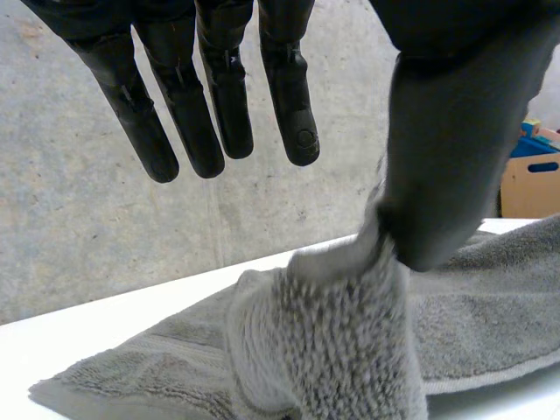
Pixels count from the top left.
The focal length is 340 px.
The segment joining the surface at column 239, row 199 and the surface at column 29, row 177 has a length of 13.5 in.
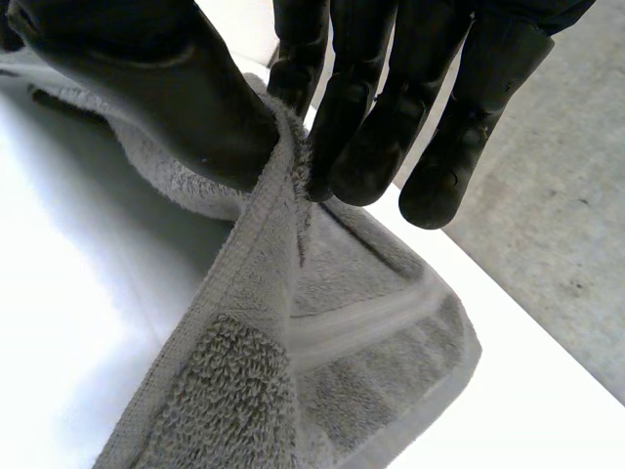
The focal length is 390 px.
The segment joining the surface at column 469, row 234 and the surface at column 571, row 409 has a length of 11.2 in.
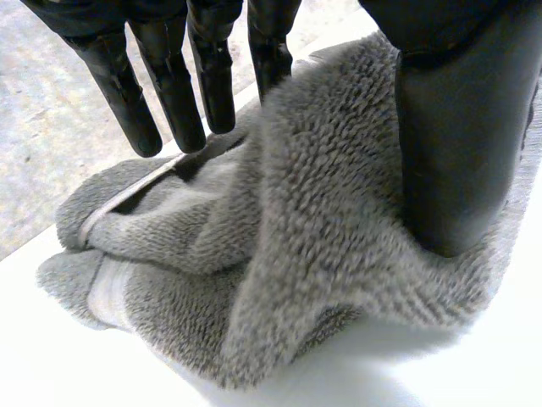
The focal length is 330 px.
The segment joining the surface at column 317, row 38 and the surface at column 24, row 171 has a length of 26.6 in.
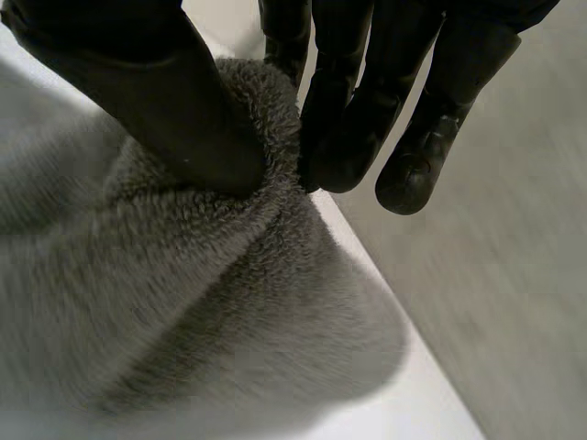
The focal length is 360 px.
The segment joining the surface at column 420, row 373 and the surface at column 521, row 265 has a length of 8.3 in.
